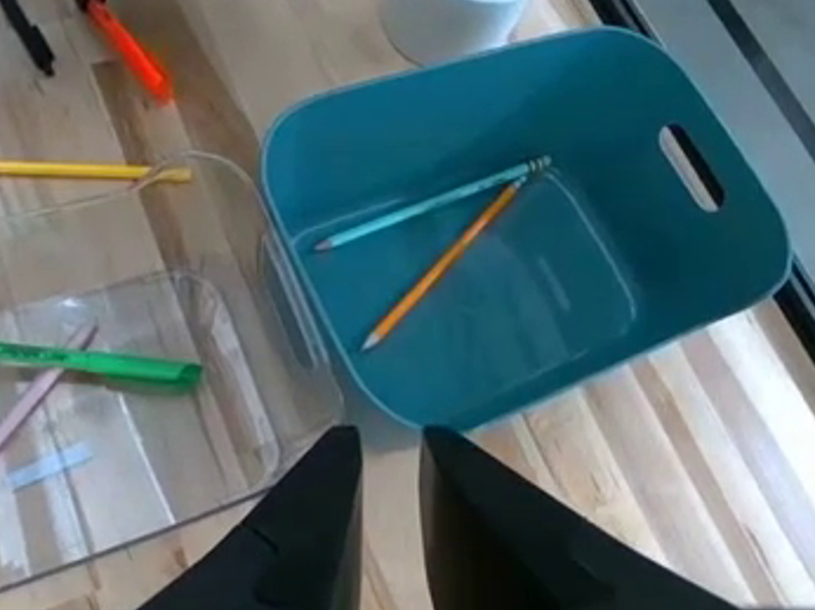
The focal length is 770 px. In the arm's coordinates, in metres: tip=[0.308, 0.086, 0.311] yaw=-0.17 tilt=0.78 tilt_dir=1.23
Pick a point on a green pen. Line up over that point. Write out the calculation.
Green pen: at (69, 361)
Where the gripper would land: (249, 601)
Offset right in the image ~ -0.106 m
Offset up in the image ~ 0.124 m
Image right, in the arm's axes = (cos(yaw), sin(yaw)) = (cos(-0.17), sin(-0.17)) = (0.986, -0.169)
Image up, in the arm's axes = (-sin(yaw), cos(yaw)) = (0.169, 0.986)
Move = offset right * image right + offset up * image up = -0.106 * (0.986, -0.169) + 0.124 * (0.169, 0.986) = (-0.084, 0.140) m
Goal = tip + move = (0.308, 0.086) + (-0.084, 0.140) = (0.224, 0.226) m
Length of the move = sqrt((-0.084)**2 + 0.140**2) = 0.163 m
Lined up before the move (within 0.02 m)? 0.163 >= 0.02, so no
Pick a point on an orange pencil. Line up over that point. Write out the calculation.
Orange pencil: at (444, 262)
Where the gripper would land: (249, 601)
Offset right in the image ~ 0.119 m
Offset up in the image ~ 0.211 m
Image right, in the arm's axes = (cos(yaw), sin(yaw)) = (cos(-0.17), sin(-0.17)) = (0.986, -0.169)
Image up, in the arm's axes = (-sin(yaw), cos(yaw)) = (0.169, 0.986)
Move = offset right * image right + offset up * image up = 0.119 * (0.986, -0.169) + 0.211 * (0.169, 0.986) = (0.153, 0.188) m
Goal = tip + move = (0.308, 0.086) + (0.153, 0.188) = (0.461, 0.274) m
Length of the move = sqrt(0.153**2 + 0.188**2) = 0.242 m
Lined up before the move (within 0.02 m)? 0.242 >= 0.02, so no
